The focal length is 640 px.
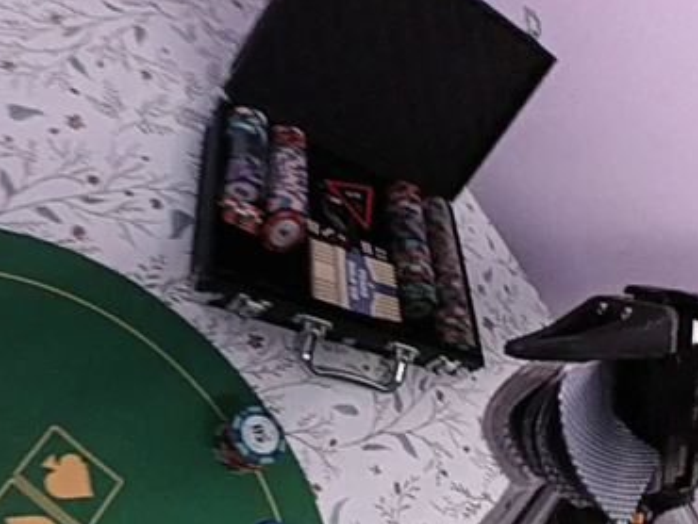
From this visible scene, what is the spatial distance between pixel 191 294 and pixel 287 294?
0.074 metres

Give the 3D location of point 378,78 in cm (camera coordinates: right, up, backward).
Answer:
(2.9, 18.0, -61.1)

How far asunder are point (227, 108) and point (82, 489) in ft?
1.174

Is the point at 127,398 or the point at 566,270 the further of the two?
the point at 566,270

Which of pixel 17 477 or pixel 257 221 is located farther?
pixel 257 221

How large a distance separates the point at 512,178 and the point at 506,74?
0.774 feet

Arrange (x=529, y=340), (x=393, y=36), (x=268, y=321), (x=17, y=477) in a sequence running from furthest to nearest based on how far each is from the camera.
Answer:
(x=393, y=36), (x=268, y=321), (x=17, y=477), (x=529, y=340)

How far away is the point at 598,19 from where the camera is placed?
728 millimetres

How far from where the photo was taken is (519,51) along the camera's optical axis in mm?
635

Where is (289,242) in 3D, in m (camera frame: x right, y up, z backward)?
(-0.050, 0.017, -0.542)

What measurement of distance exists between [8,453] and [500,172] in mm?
717

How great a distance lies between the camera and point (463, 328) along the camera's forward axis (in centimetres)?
59.9

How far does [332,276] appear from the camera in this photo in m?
0.547

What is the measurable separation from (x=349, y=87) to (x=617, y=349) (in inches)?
16.42

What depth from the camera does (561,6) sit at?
75.5 cm

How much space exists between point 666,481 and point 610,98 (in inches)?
23.56

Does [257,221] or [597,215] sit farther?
[597,215]

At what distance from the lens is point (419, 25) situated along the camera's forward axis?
0.589m

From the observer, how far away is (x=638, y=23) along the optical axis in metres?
0.700

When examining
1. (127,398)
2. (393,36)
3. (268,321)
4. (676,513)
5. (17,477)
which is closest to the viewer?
(17,477)

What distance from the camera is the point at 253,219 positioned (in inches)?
20.05

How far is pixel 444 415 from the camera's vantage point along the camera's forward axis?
584 mm

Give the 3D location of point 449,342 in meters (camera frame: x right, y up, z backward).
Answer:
(0.094, -0.074, -0.589)
